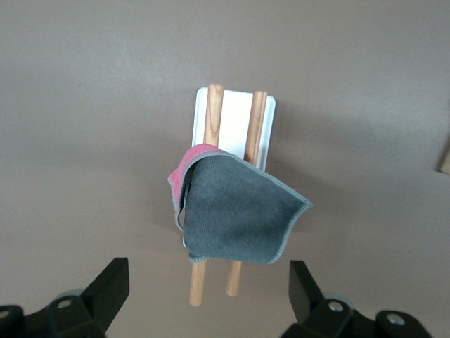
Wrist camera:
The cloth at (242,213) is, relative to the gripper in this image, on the right.
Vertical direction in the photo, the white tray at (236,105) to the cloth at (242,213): down.
